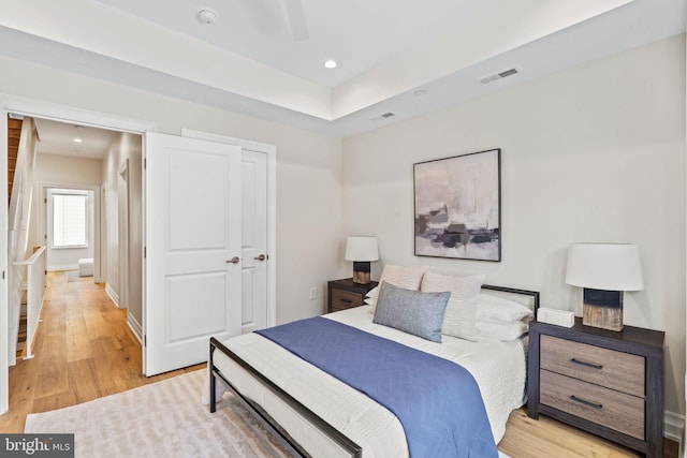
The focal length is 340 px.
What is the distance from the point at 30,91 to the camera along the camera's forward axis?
8.17 feet

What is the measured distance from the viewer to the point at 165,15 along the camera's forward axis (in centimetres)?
250

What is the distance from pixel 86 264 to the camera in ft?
27.6

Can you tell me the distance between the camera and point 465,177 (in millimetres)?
3145

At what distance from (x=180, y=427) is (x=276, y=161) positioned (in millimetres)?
2675

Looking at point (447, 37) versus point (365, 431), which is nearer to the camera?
point (365, 431)

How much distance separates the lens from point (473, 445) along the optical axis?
1.64m

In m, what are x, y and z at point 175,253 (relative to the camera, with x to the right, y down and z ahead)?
(-1.54, 0.23, 3.12)

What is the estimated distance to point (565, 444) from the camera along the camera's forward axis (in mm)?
2051

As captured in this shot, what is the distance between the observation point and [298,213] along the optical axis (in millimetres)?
4133

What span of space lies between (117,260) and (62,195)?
20.4 ft

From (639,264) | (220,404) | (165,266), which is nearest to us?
(639,264)

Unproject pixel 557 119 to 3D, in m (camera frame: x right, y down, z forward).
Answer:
(1.63, -0.83, 2.60)

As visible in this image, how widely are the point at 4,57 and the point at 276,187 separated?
2318mm

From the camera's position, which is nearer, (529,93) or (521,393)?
(521,393)

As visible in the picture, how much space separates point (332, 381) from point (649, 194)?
2.31 m

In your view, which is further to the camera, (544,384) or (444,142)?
(444,142)

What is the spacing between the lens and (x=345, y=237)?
4.58 meters

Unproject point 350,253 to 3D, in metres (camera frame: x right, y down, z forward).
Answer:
(0.08, 0.28, 3.89)

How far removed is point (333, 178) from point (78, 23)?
283 centimetres

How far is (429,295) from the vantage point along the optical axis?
250cm

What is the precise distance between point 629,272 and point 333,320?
2.03 metres

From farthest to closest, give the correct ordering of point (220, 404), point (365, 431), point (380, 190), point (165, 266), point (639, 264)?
point (380, 190)
point (165, 266)
point (220, 404)
point (639, 264)
point (365, 431)
